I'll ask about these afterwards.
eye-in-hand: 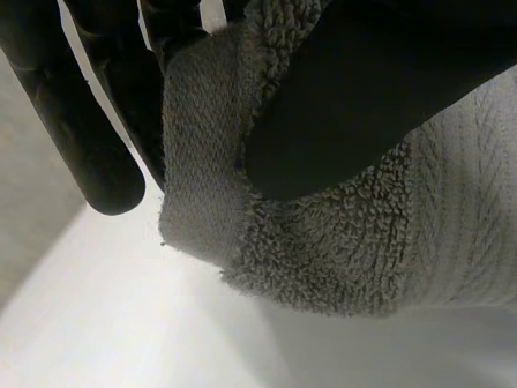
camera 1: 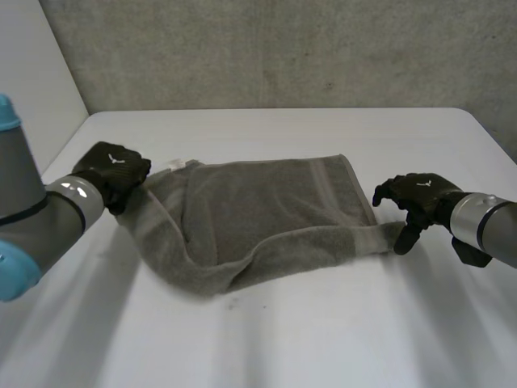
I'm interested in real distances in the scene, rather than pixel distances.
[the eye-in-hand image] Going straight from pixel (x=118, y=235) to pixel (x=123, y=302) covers 0.110 metres.
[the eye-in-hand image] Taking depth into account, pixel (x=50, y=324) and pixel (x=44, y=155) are 0.232 metres apart.
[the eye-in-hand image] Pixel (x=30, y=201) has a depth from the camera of 0.613 metres.
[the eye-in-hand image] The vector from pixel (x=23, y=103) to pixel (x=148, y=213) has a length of 0.237 metres.
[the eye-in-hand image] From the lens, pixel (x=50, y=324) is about 0.513 metres away.
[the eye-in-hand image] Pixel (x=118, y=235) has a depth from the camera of 0.533 metres.
